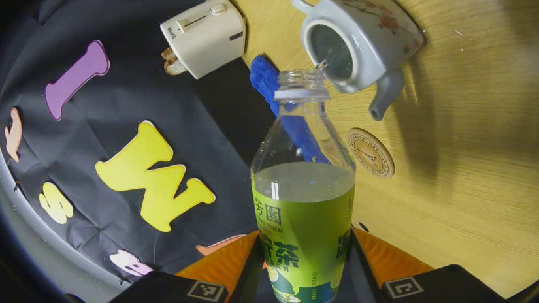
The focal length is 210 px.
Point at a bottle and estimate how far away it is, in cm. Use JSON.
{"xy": [303, 169], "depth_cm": 9.4}
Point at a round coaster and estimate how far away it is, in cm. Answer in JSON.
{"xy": [370, 151], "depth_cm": 30.9}
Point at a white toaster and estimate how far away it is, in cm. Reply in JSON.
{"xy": [204, 33], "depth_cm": 30.1}
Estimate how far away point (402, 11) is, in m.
0.103
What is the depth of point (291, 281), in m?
0.104
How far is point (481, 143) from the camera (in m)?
0.125
